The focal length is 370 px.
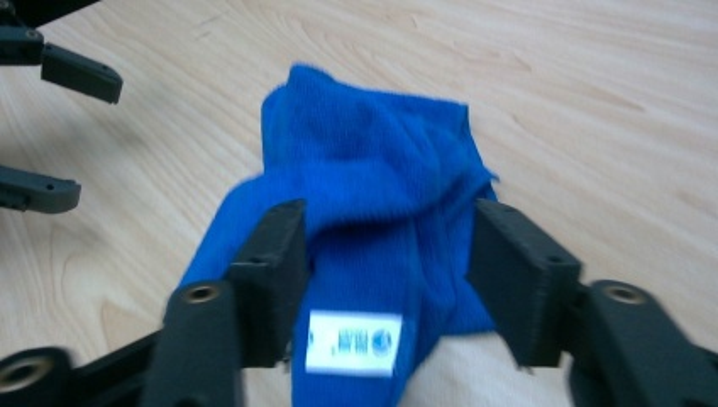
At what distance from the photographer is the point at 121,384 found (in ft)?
0.201

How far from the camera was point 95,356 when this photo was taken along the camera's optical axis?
0.530 feet

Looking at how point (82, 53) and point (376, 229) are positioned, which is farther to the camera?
point (82, 53)

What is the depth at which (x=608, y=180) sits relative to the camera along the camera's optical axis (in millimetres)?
190

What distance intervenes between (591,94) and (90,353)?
307 millimetres

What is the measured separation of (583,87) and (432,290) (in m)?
0.180

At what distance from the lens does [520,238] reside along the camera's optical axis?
7.9 cm

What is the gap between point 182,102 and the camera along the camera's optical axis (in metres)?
0.270

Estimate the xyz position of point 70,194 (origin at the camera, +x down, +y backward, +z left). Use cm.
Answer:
(-0.4, -17.8, 14.0)

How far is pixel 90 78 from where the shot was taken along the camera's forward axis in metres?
0.228

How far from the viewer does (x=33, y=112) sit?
11.14 inches

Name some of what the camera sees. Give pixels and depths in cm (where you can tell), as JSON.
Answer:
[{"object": "cloth", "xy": [373, 170]}, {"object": "white label", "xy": [353, 341], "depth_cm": 13.3}]

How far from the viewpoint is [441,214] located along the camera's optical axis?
0.168 m

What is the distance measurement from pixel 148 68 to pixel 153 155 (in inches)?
4.34

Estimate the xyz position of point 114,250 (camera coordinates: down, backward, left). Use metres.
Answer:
(0.025, -0.196, 0.131)

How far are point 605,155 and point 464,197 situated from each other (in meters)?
0.090

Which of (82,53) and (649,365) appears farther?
(82,53)
